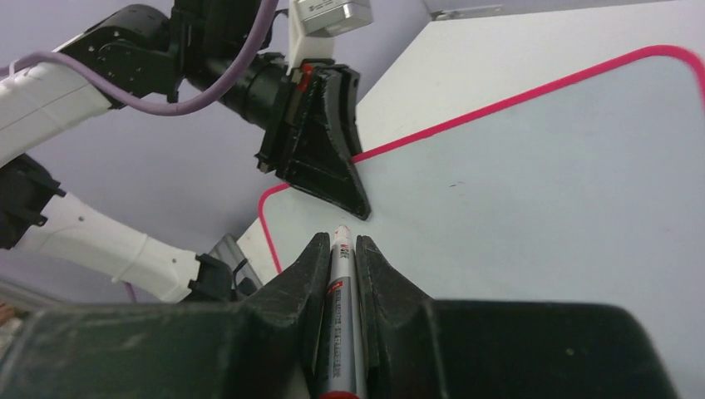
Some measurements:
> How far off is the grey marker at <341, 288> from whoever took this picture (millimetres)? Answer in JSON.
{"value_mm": 106}
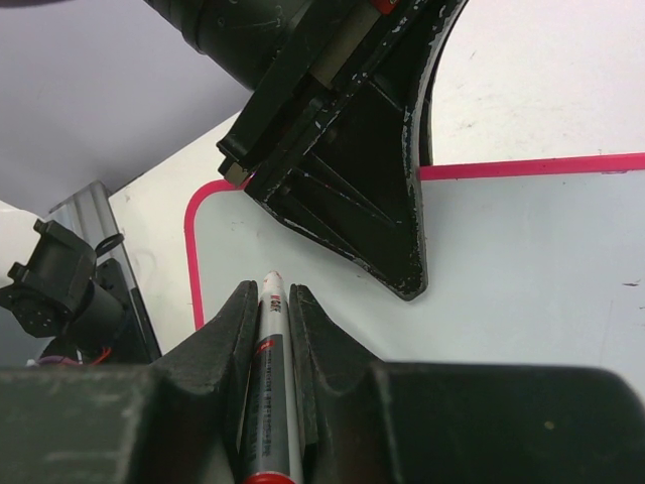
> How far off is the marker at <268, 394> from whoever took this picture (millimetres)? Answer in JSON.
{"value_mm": 89}
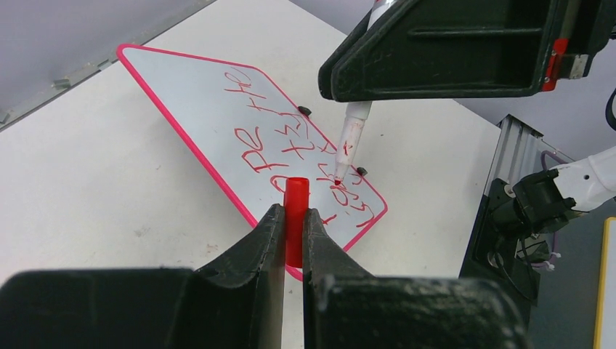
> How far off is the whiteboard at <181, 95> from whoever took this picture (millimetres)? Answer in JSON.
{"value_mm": 368}
